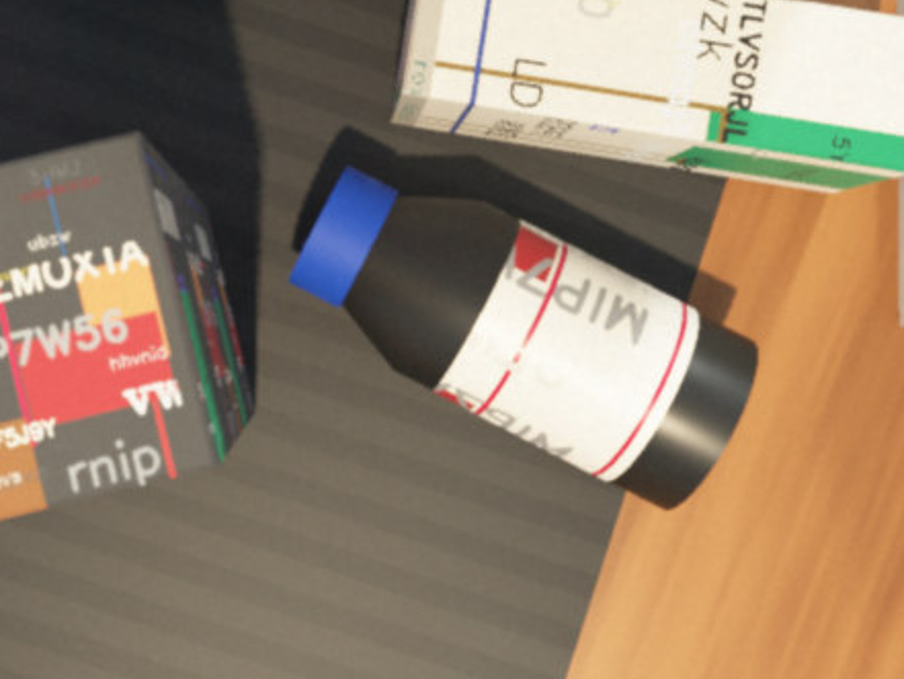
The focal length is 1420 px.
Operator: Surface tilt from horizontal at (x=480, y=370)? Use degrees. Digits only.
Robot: 37
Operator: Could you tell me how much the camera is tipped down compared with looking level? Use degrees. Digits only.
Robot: 84
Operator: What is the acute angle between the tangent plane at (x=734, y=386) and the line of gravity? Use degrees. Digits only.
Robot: 66
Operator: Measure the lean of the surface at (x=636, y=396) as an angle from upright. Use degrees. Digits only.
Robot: 82
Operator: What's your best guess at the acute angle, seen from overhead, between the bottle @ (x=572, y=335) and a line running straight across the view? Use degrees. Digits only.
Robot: 27
